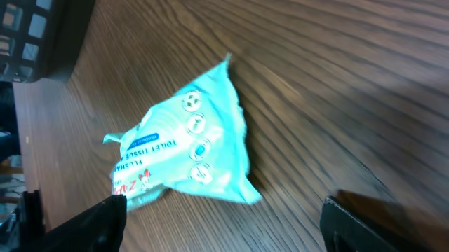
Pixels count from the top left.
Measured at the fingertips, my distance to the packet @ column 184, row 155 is 5cm.
